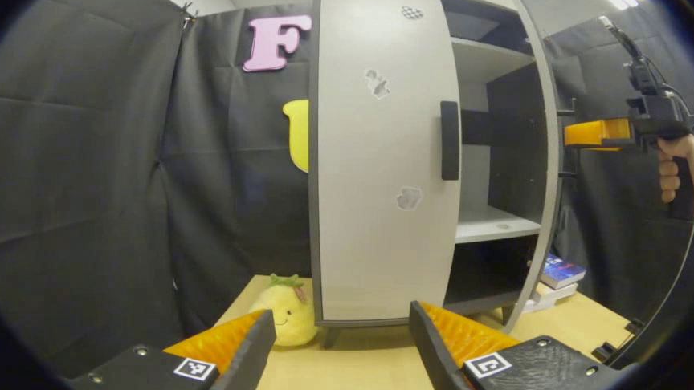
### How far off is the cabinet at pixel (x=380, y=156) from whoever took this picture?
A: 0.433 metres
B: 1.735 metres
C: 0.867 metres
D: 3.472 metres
A

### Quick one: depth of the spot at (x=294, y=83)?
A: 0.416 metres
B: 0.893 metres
B

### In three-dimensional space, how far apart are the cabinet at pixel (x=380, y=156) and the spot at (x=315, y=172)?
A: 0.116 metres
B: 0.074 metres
A

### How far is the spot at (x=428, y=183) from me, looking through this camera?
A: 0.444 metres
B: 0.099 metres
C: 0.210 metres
A

